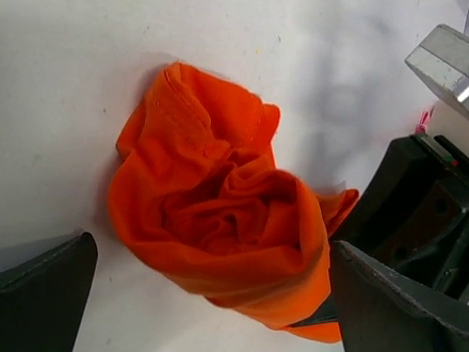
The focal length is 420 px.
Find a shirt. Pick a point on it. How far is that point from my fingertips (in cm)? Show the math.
Where the fingertips would meet: pixel (209, 247), depth ~ 14.9 cm
Shirt: pixel (219, 206), depth ~ 15.4 cm
Forward = object depth - fingertip depth = 15.4 - 14.9 = 0.5 cm
Right of the fingertips ~ 0.3 cm
Down from the fingertips ~ -1.5 cm
Straight-line distance = sqrt(forward**2 + right**2 + down**2) = sqrt(0.5**2 + 0.3**2 + (-1.5)**2) = 1.6 cm
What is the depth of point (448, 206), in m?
0.199
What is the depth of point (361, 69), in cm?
33.3
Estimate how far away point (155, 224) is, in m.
0.150
